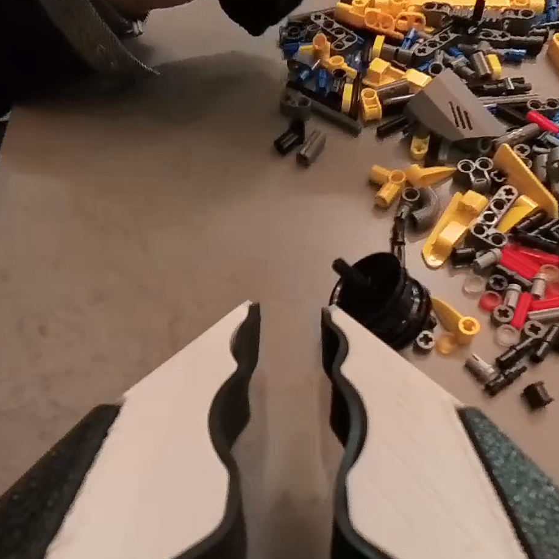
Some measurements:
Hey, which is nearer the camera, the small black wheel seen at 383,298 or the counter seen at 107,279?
the small black wheel
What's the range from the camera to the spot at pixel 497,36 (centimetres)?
26.5 cm
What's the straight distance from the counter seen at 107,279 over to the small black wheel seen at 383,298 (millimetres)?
115 mm
